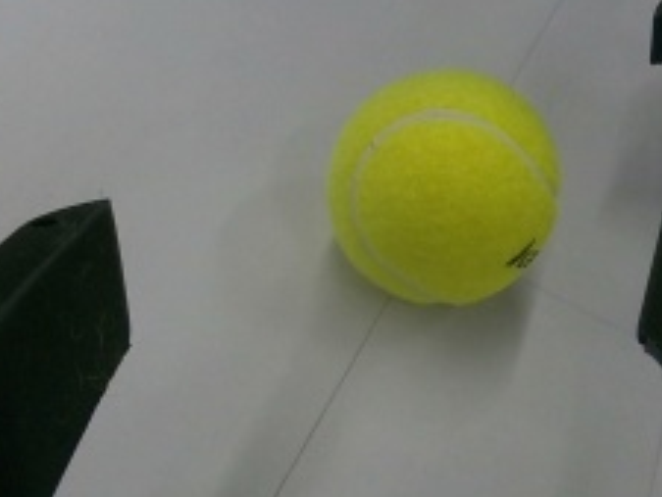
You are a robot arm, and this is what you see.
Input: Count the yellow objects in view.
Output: One
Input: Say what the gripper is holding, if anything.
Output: Nothing
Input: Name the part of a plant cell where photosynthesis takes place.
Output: The chloroplast
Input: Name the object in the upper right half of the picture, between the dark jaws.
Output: A tennis ball
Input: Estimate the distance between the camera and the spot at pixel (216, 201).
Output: Roughly 21.4 centimetres
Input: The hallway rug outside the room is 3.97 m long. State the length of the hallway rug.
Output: The hallway rug is 3.97 m long.
